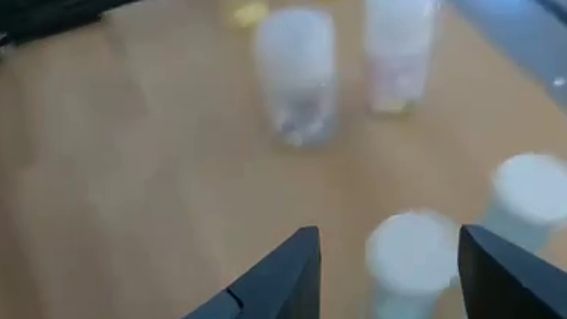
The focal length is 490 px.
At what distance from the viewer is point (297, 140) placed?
0.800 feet

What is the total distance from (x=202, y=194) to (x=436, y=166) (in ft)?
0.368

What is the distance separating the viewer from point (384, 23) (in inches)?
8.46

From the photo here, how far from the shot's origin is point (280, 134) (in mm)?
246

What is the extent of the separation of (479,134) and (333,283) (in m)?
0.109

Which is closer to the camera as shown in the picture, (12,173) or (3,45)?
(12,173)

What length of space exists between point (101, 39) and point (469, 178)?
447 mm

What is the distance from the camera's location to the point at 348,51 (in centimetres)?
28.4

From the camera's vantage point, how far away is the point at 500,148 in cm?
23.2

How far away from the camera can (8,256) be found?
1.299 feet

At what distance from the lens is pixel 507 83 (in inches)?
10.14

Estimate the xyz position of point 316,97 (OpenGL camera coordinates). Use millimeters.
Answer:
(16, 28, -220)

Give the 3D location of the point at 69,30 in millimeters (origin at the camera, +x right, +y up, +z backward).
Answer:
(-227, 139, -559)

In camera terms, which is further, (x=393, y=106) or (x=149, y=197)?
(x=149, y=197)

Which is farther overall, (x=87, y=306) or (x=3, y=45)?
(x=3, y=45)

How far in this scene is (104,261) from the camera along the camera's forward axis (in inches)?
15.11

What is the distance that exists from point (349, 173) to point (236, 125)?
0.215 ft
